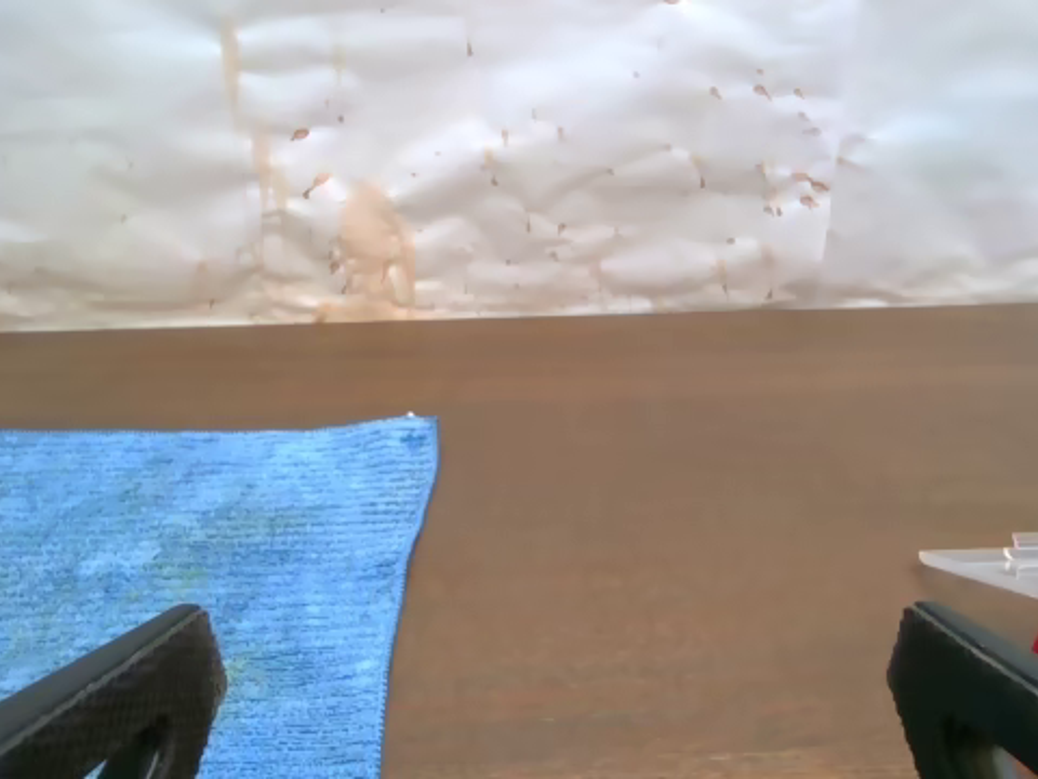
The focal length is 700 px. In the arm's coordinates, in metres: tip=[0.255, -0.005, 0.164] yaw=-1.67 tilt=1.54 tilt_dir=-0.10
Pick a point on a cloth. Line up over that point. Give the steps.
Cloth: at (85, 529)
Spot straight below the gripper: below the picture
Gap right in the picture ≈ -0.260 m
Gap up in the picture ≈ 0.209 m
Picture right, in the arm's axes = (cos(yaw), sin(yaw)) = (cos(-1.67), sin(-1.67)) = (-0.099, -0.995)
Picture up, in the arm's axes = (-sin(yaw), cos(yaw)) = (0.995, -0.099)
Move = gap right × picture right + gap up × picture up = -0.260 × (-0.099, -0.995) + 0.209 × (0.995, -0.099) = (0.234, 0.238) m
Target = tip + move = (0.255, -0.005) + (0.234, 0.238) = (0.489, 0.233) m
Distance to move = √(0.234² + 0.238²) = 0.334 m
Lined up to begin with (within 0.02 m)? 0.334 ≥ 0.02, so no
